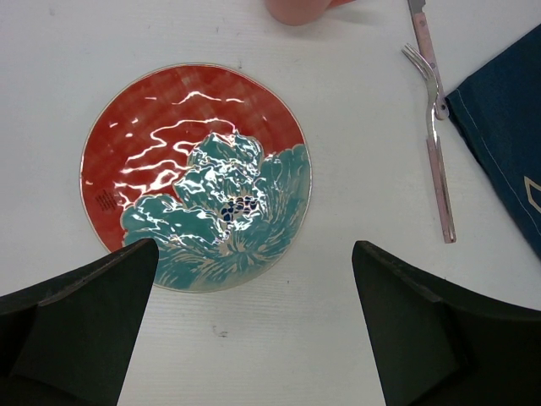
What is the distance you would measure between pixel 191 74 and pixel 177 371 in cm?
29.4

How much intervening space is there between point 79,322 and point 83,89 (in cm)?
30.8

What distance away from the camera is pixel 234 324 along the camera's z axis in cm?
33.8

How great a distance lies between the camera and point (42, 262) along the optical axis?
32.2 centimetres

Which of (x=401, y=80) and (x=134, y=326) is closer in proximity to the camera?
(x=134, y=326)

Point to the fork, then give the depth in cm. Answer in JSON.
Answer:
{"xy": [437, 161], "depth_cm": 35.3}

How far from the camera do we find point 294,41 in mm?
341

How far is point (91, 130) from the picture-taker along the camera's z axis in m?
0.30

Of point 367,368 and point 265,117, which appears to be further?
point 367,368

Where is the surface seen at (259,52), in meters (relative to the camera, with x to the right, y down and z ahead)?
(-0.008, -0.161, 0.338)

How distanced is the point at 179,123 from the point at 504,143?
34.5 centimetres

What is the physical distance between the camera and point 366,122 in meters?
0.35

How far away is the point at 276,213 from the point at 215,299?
0.11m

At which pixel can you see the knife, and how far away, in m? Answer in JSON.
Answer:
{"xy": [418, 13], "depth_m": 0.348}

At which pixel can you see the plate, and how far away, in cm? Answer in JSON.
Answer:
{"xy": [196, 169], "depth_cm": 32.4}

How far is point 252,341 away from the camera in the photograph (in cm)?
34.0

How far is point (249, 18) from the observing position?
337 millimetres

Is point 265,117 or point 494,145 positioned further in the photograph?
point 494,145

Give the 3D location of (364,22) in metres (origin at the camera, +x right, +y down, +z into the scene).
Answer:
(0.104, -0.197, 0.347)

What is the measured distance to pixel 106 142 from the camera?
11.96 inches
